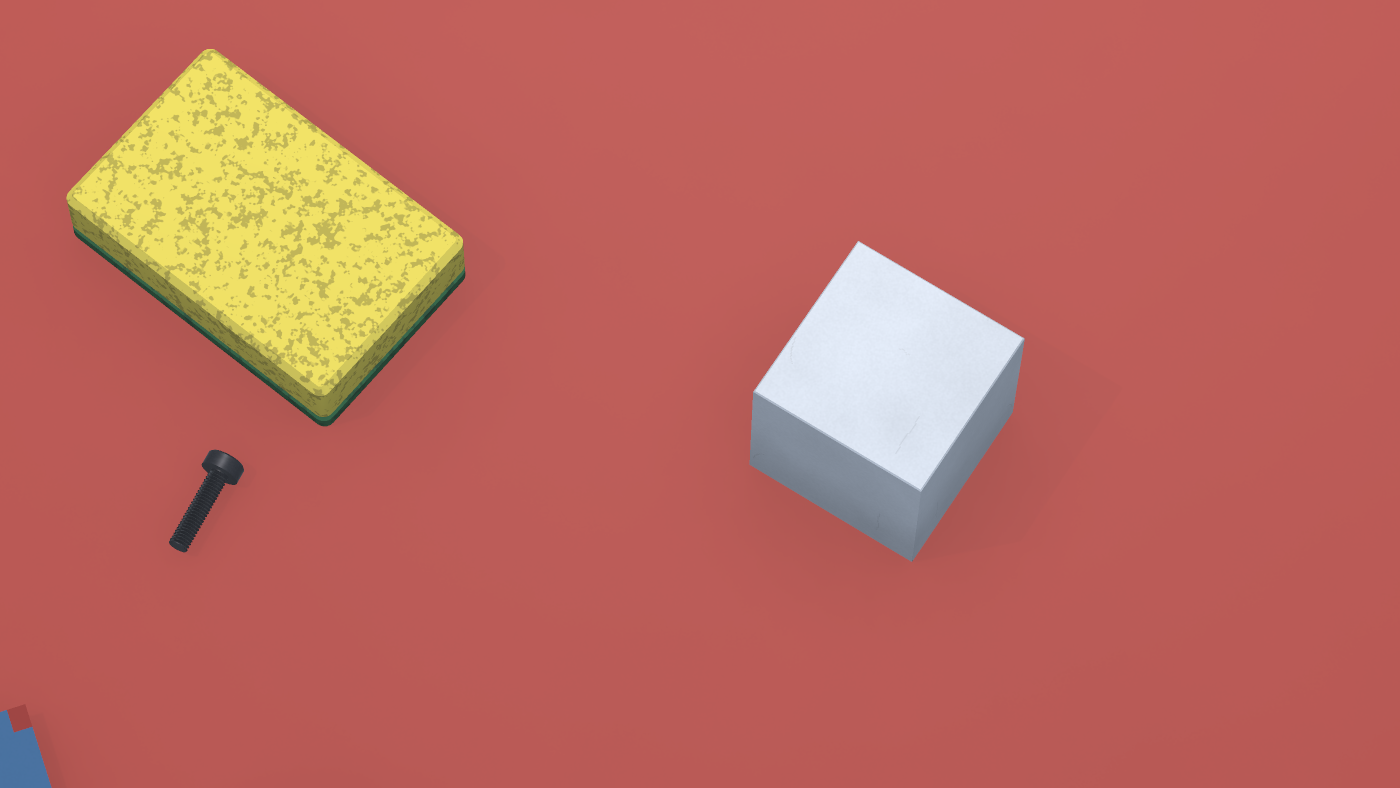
Input: what is distance of the sponge at pixel [267, 236] to the camera
I need it in feet. Number only.
Output: 5.1
Input: what is distance of the bolt at pixel [206, 496] to the camera
I need it in feet. Number only.
Output: 5.1
Input: what is distance of the block at pixel [884, 400] to the camera
I need it in feet. Number only.
Output: 4.9
Input: what is distance of the point at [811, 308] to the camera
I need it in feet. Number only.
Output: 5.0
Input: what is distance of the point at [730, 469] to the camera
I need it in feet. Number only.
Output: 5.1
Input: what is distance of the point at [377, 731] to the camera
I need it in feet. Number only.
Output: 5.0
Input: Quick one: depth of the point at [960, 411]? I need it in feet. Number only.
Output: 4.9
